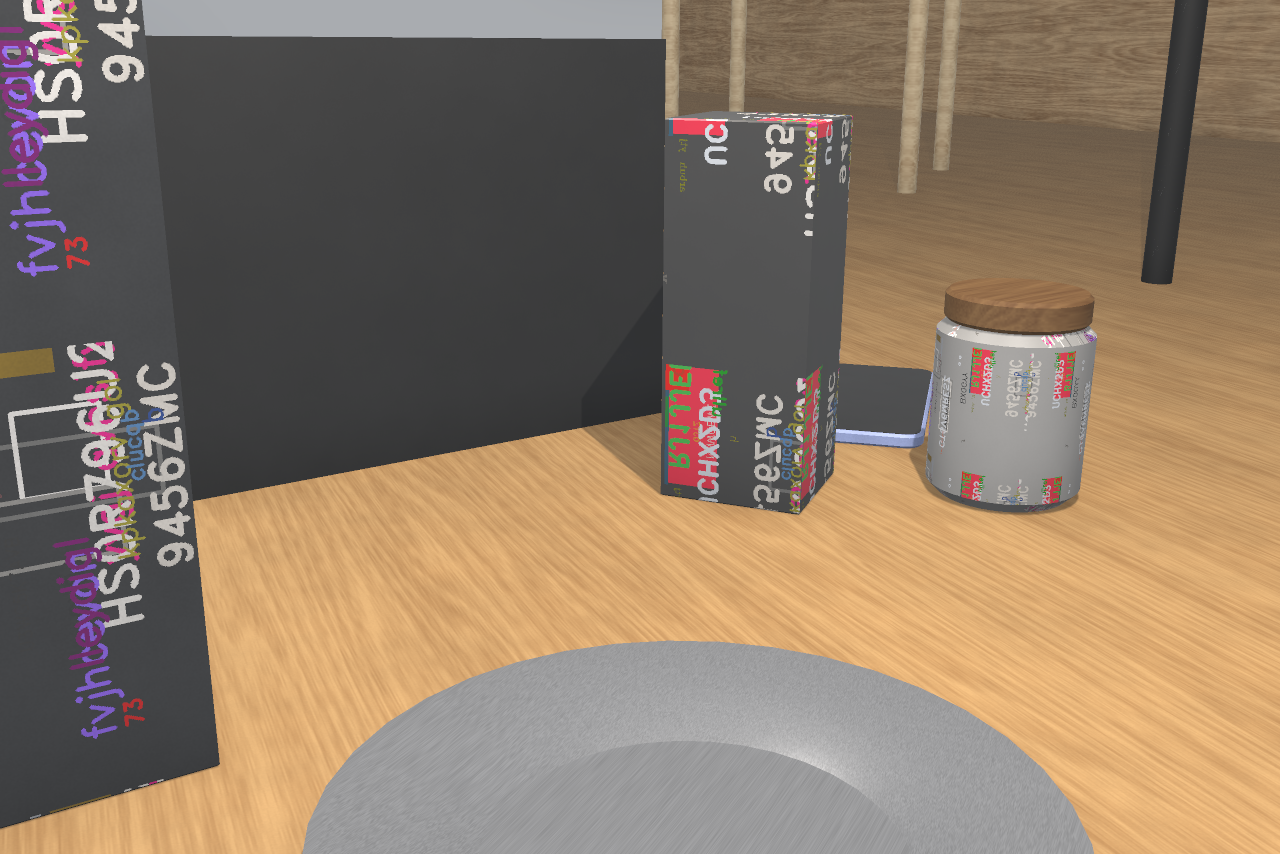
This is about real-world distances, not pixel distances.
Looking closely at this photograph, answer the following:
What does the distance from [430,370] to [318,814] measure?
1.201 ft

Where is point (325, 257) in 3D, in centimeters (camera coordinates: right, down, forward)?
(-15.8, -8.5, 63.8)

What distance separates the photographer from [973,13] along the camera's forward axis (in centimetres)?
380.7

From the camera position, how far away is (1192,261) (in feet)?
4.384

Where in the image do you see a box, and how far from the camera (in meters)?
[752, 305], 0.597 meters

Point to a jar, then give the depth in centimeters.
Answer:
(1011,393), 60.0 centimeters

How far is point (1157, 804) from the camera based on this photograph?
0.385m

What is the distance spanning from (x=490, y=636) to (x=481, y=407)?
241mm

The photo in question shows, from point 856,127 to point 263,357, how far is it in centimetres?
290.4

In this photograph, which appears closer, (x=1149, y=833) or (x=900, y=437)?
(x=1149, y=833)

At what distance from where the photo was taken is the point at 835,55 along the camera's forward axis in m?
4.486

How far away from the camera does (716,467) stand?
24.66 inches

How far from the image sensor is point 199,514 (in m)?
0.613

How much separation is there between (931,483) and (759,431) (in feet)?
0.328

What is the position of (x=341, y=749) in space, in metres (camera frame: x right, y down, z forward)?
(-0.096, 0.104, 0.412)

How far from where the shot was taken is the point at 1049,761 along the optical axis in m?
0.408

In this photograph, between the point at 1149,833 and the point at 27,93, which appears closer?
the point at 27,93

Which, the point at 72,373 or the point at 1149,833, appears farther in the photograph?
the point at 1149,833

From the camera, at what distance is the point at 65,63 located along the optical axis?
329mm
